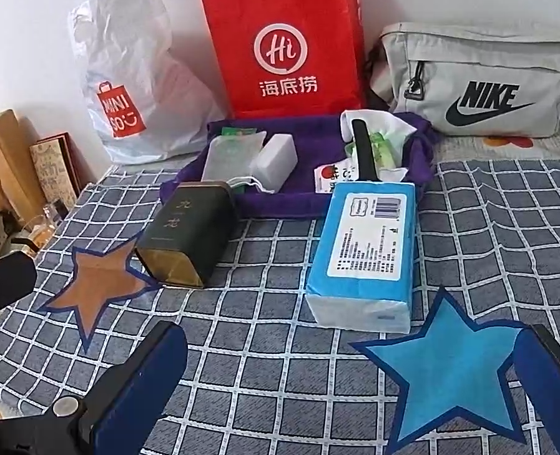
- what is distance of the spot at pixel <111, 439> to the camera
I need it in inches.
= 2.8
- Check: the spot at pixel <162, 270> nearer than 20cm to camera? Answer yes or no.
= No.
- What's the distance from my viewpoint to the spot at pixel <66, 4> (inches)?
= 26.6
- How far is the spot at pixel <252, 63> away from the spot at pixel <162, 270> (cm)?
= 35.6
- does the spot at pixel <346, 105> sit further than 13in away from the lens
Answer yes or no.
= Yes.
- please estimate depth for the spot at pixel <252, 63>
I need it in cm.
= 58.4
